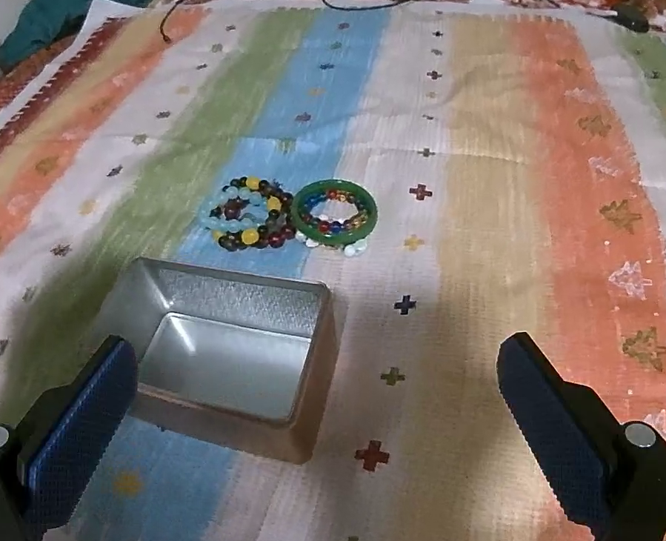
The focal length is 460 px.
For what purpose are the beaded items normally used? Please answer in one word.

Adornment

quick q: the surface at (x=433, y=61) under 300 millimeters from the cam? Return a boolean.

false

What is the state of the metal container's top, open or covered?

Open

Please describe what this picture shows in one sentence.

A rectangular metal tin and a small group of bracelets rest on a multicoloured striped cloth, with the two jaws of a gripper visible at the lower edges.

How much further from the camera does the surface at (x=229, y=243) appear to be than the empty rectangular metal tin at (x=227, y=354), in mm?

69 millimeters

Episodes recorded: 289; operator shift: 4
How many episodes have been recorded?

A total of 289 episodes have been recorded.

